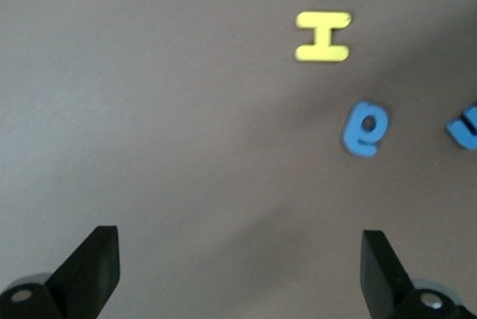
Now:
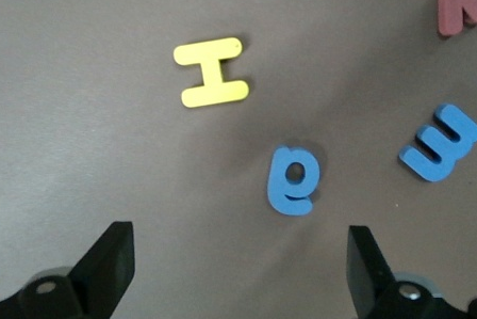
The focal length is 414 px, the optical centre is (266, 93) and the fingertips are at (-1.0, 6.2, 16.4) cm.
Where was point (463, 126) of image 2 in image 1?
out of view
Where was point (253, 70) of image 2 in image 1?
[353, 40]
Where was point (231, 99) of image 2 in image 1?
[332, 59]
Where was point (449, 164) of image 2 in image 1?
out of view
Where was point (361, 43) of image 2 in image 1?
[437, 34]
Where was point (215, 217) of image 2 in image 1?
[299, 147]
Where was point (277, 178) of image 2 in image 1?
[354, 125]
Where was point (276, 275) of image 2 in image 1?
[336, 200]
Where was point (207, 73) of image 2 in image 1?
[319, 36]
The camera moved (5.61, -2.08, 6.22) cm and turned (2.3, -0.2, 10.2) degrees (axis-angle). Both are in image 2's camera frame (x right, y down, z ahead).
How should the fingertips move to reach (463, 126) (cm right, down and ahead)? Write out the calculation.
Same point in image 1: out of view, so can't triangulate
Estimated depth: about 20.0 cm
Right of the camera = (x - centre x) * depth / focal length = (463 - 266) * 20.0 / 414 = 9.5 cm
Down from the camera = (y - centre y) * depth / focal length = (126 - 93) * 20.0 / 414 = 1.6 cm
From the fingertips = (right, down, depth) - fingertips = (9.5, 1.6, 20.0) - (-1.0, 6.2, 16.4) = (10.5, -4.6, 3.6) cm
Would the fingertips close on that exact spot? no
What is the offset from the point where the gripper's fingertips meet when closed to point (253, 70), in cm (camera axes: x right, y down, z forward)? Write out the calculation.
Same point in image 1: (353, 40)
Lens distortion: small
With the camera's turn undone = (353, 40) rotated by (-2.3, 0.2, -10.2) degrees = (345, 42)
Disparity in x = 345 - 253 = 92 px
Pixels from centre = 345 - 266 = 79 px
Depth = (focal length * move right - pixels from centre * move ahead) / disparity = (414 * 5.61 - 79 * 6.22) / 92 = (2322.54 - 491.38) / 92 = 1831.16 / 92 = 19.9 cm
Right of the camera = (x - centre x) * depth / focal length = (253 - 266) * 19.9 / 414 = -0.6 cm
Down from the camera = (y - centre y) * depth / focal length = (70 - 93) * 19.9 / 414 = -1.1 cm
From the fingertips = (right, down, depth) - fingertips = (-0.6, -1.1, 19.9) - (-1.0, 6.2, 16.4) = (0.4, -7.3, 3.5) cm
Would the fingertips close on that exact spot? no
